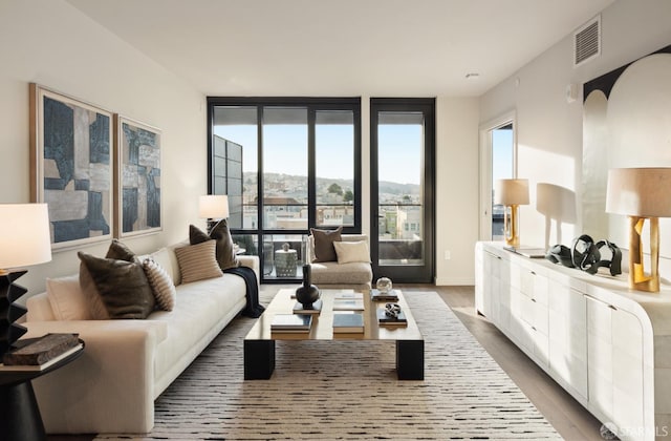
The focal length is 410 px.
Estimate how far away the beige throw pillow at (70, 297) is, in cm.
248.0
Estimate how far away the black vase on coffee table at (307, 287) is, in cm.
334.6
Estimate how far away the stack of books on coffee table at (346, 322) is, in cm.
292.6
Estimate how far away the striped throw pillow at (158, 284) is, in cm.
299.0
